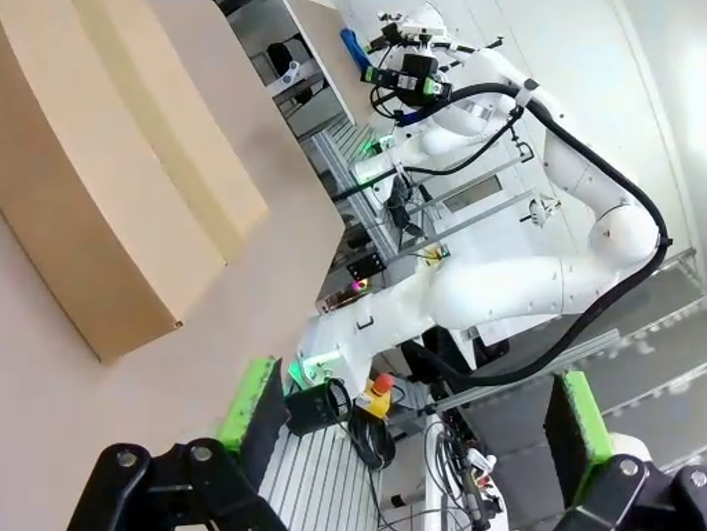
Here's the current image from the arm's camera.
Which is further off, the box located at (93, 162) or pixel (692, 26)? pixel (692, 26)
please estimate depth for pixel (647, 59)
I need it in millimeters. 2769
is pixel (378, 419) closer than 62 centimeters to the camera No.
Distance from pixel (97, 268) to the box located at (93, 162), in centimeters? 8.1
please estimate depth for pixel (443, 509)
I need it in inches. 39.9
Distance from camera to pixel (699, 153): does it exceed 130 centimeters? Yes.
